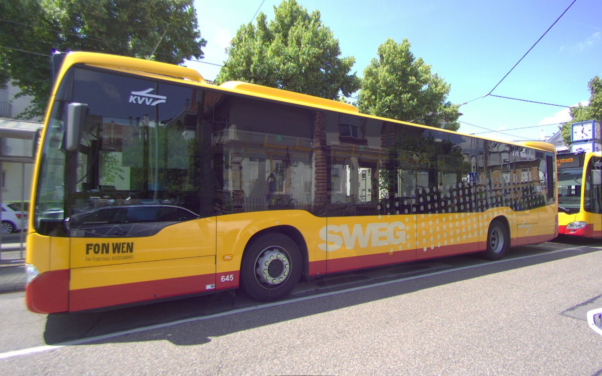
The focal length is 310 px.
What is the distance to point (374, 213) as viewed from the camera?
5303 mm

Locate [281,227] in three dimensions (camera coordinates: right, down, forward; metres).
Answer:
(-0.36, 0.58, 5.04)

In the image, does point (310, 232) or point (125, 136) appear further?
point (310, 232)

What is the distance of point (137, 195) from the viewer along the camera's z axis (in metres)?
3.64

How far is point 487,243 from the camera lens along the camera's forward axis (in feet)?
23.4

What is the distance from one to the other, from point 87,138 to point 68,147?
7.96 ft

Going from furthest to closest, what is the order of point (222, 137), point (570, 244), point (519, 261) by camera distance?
point (570, 244) → point (519, 261) → point (222, 137)

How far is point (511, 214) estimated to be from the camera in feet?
25.4

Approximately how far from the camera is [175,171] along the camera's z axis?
4434 mm

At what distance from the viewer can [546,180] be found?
8942 mm

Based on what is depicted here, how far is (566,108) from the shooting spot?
1078 inches

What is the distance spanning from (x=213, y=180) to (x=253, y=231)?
2.85ft

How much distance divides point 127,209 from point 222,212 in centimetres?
111

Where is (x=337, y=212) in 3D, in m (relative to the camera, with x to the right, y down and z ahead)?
(0.55, 0.34, 4.93)

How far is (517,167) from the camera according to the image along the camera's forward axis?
915cm

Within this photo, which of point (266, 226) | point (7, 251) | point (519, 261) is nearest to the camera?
point (266, 226)

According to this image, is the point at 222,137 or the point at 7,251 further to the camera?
the point at 7,251

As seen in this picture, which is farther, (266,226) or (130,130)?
(266,226)

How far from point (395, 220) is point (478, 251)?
3256 mm

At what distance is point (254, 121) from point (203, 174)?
1035 mm

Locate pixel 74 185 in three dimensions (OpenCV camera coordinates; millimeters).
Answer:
(-2341, -45, 3159)

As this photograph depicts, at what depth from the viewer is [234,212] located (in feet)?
13.2

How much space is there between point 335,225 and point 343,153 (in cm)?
319
